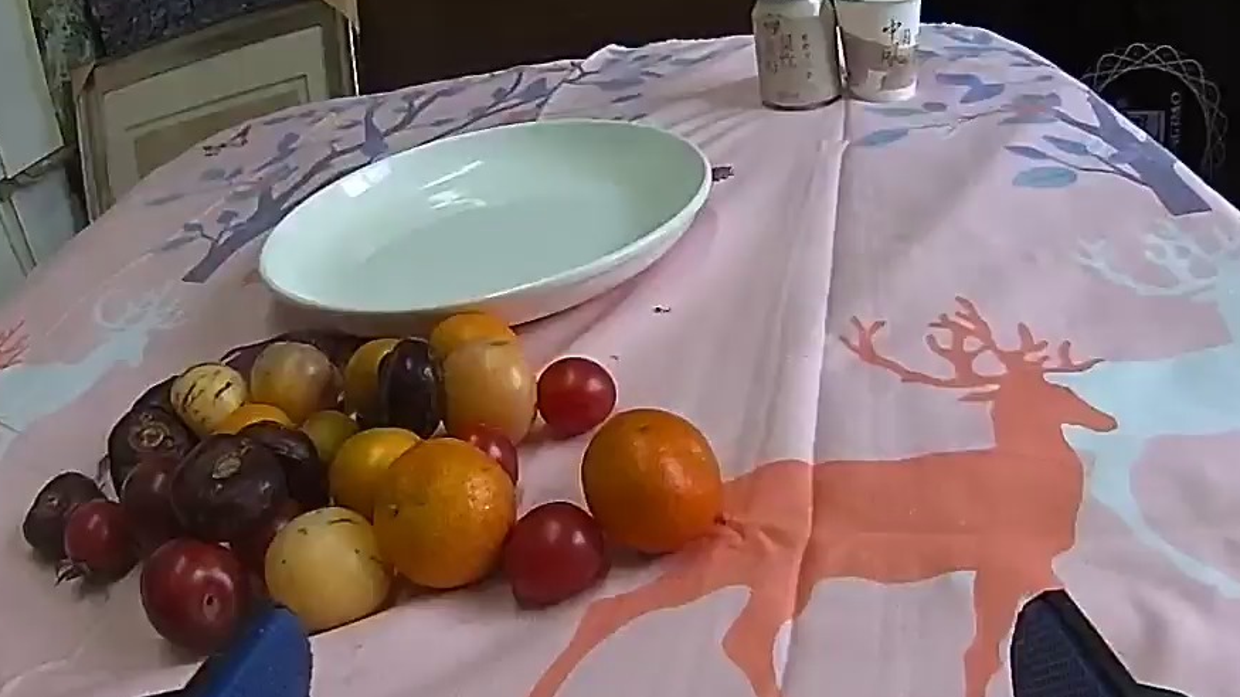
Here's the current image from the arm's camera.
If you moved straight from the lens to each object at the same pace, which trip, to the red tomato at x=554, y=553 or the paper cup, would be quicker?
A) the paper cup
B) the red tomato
B

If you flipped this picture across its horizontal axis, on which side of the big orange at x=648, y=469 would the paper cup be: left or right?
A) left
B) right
B

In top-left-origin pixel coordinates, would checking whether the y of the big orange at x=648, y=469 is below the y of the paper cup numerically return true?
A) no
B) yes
A

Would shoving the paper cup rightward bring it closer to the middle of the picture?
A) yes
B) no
B

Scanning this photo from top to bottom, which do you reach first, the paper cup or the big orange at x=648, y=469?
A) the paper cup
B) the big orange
A

